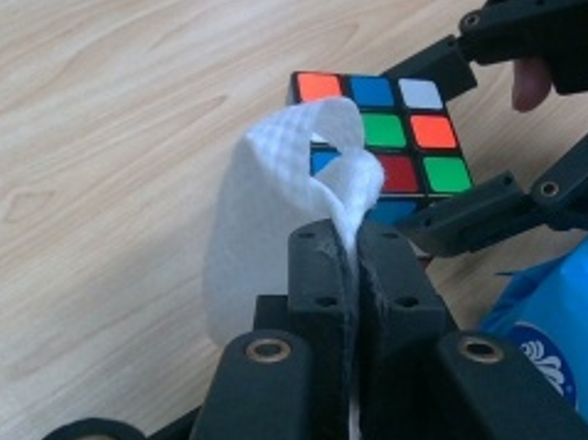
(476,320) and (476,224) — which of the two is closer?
(476,224)

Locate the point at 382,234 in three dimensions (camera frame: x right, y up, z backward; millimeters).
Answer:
(16, -3, -95)

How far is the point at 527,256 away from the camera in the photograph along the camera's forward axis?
0.234 meters

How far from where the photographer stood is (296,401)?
6.0cm

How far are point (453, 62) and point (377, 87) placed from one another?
31mm

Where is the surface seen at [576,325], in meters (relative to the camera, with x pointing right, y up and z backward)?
(0.081, -0.030, -0.151)

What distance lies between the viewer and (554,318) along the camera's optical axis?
15.7 cm

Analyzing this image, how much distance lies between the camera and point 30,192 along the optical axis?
0.702 ft

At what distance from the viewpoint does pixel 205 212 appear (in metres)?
0.221

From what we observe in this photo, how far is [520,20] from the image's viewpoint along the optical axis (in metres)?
0.186

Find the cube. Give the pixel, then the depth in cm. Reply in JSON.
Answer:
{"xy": [392, 138], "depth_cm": 18.1}

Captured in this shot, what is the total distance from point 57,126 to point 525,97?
192 mm

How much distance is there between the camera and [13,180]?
0.216 metres

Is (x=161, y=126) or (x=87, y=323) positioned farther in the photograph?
(x=161, y=126)

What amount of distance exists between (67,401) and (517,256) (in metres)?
0.188

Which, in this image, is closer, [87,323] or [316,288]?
[316,288]

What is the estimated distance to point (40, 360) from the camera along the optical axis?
0.178 metres

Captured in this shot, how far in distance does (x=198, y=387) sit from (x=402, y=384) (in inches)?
4.78

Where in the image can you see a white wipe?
(264, 212)
